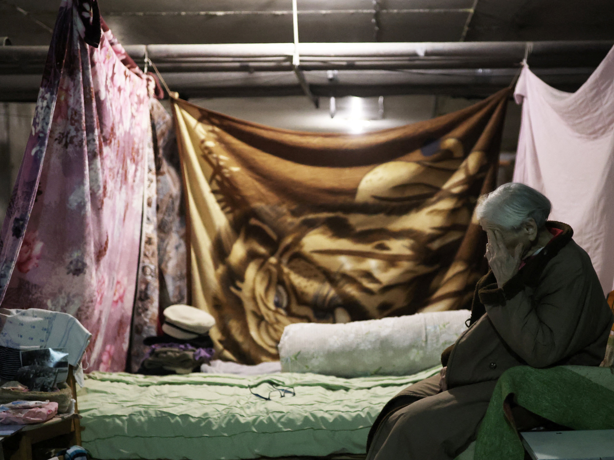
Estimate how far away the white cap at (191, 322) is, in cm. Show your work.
Opposite edges: (163, 323), (215, 323)
Physical span ≈ 29.8 cm
Span in pixels = 215 − 163 = 52 px
Focal length ≈ 640 px
Depth = focal length × physical span / span in pixels = 640 × 29.8 / 52 = 366.8 cm
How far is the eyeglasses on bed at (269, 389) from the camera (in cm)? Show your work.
Opposite edges: (251, 393), (291, 387)
Physical span ≈ 19.4 cm
Span in pixels = √((291 − 251)² + (393 − 387)²) = 40 px
Depth = focal length × physical span / span in pixels = 640 × 19.4 / 40 = 310.4 cm
